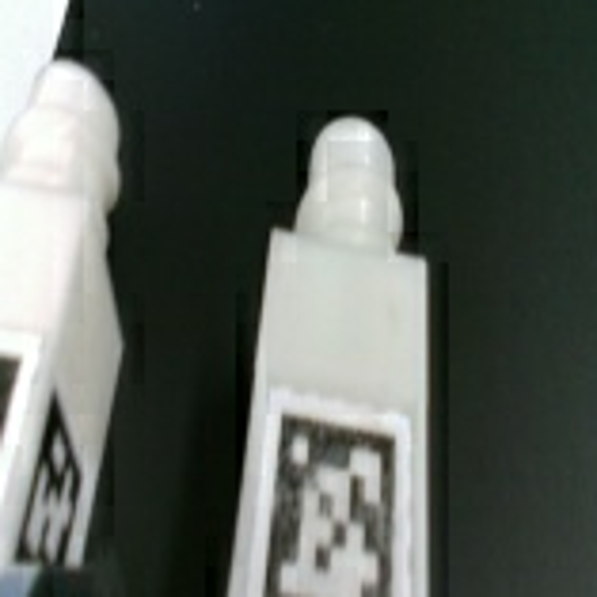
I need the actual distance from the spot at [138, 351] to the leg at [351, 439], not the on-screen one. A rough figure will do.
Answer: Roughly 6 cm.
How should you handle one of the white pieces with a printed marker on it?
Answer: Grip it by its flat sides and avoid scraping or peeling the printed marker.
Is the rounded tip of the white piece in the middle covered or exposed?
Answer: Exposed
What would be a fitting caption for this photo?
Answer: Two white blocky pieces with rounded tips and black-and-white markers against a dark background.
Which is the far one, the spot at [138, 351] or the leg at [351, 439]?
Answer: The spot at [138, 351].
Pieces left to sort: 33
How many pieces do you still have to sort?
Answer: 33 pieces
